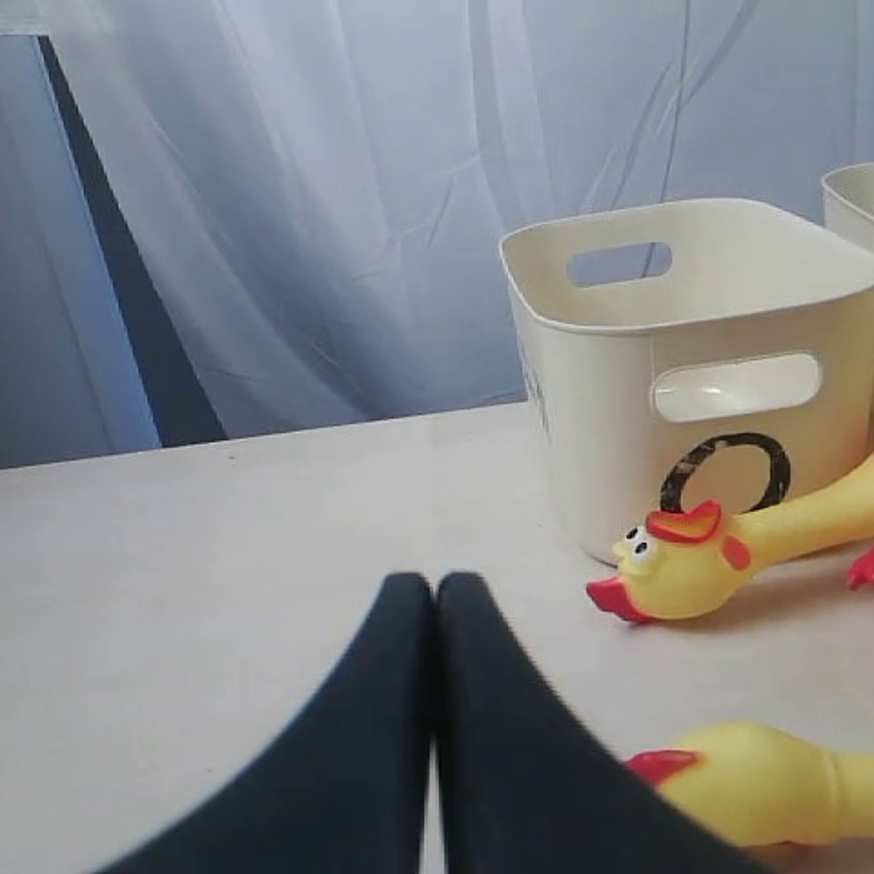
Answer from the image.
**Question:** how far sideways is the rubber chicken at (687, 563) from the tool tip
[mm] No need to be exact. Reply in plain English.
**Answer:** The left/right displacement of the rubber chicken at (687, 563) relative to the tool tip is 118 mm right.

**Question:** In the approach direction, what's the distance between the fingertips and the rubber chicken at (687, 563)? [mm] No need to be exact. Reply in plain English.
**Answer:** Looking down the gripper's axis, the fingertips are behind the rubber chicken at (687, 563) by 260 mm.

